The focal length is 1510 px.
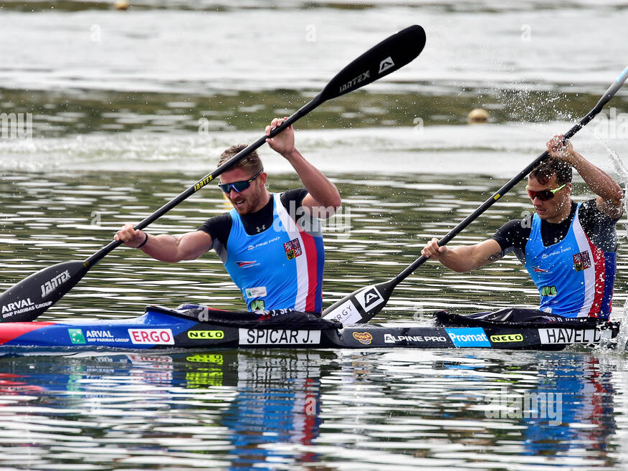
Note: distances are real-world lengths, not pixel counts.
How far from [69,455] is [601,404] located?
3.63m

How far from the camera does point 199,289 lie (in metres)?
14.3

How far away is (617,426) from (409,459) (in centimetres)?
159

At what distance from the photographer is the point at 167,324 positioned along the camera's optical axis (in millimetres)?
11319

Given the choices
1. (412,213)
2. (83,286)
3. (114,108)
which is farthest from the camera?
(114,108)

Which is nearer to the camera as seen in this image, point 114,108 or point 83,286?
point 83,286

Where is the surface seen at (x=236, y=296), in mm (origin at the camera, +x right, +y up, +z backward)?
(-711, -562, -13954)

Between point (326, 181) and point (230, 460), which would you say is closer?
point (230, 460)

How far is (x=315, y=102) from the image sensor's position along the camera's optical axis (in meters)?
11.9

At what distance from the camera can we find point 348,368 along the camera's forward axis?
1126cm

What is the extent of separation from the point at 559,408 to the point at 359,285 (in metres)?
4.44

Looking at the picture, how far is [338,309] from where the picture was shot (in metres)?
12.3

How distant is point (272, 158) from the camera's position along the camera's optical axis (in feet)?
76.2

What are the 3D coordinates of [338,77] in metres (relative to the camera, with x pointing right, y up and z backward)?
(0.20, 1.29, -12.38)

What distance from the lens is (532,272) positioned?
1210 centimetres

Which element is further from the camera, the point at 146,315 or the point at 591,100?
the point at 591,100

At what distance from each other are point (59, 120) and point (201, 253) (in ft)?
51.2

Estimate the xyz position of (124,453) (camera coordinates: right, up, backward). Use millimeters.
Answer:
(-1090, -1252, -8679)

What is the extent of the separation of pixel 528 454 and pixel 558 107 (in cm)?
2012

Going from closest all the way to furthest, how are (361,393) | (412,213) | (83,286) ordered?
1. (361,393)
2. (83,286)
3. (412,213)

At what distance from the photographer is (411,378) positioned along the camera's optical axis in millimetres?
10919

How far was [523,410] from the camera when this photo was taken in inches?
391

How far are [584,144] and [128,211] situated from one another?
8.60 meters
